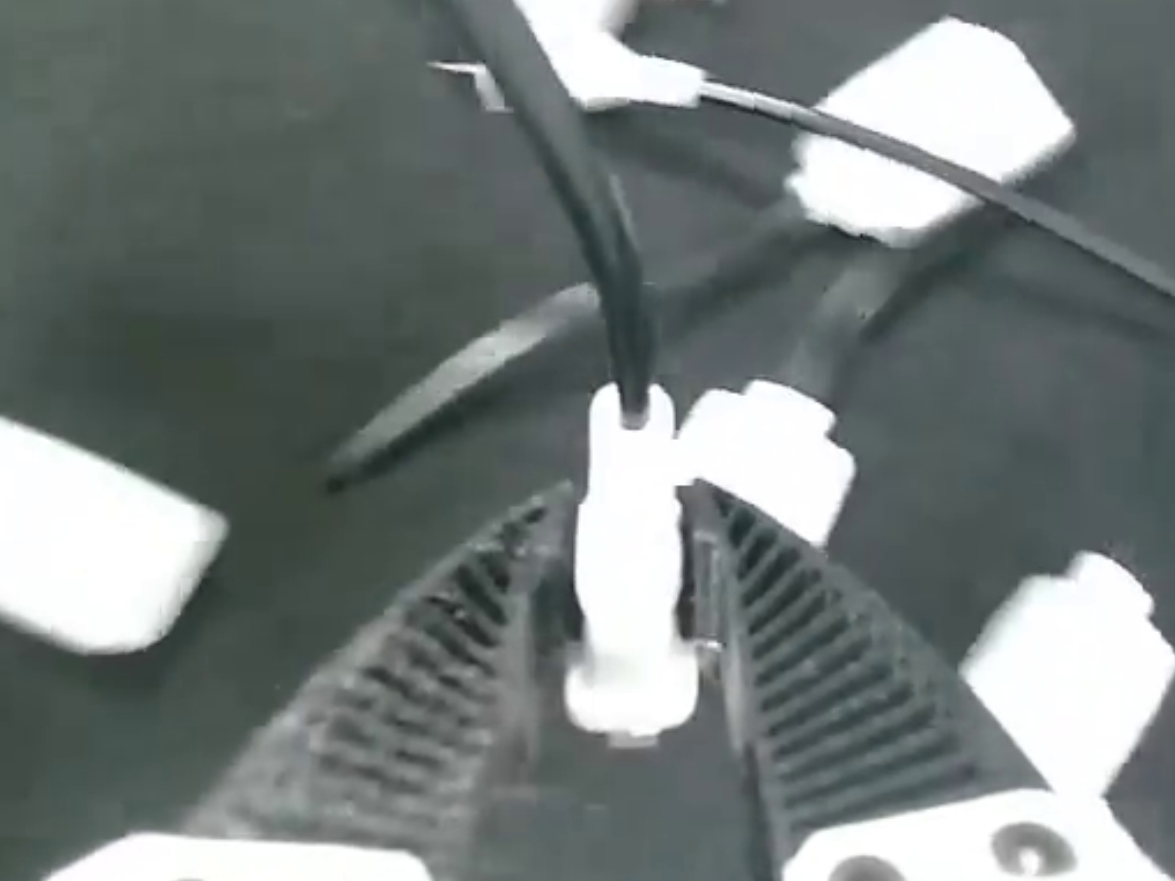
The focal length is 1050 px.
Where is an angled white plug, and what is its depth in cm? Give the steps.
Pixel: (93, 556)
Edge pixels: (34, 631), (108, 462)
Size in the image = √((108 - 34)² + (631 - 462)²) = 184 px
Physical size ≈ 3.6 cm
Distance from the camera = focal length · physical size / size in the image = 1050 · 3.6 / 184 = 20.5 cm
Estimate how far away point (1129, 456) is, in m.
0.247
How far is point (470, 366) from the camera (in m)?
0.236
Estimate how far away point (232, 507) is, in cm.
22.5
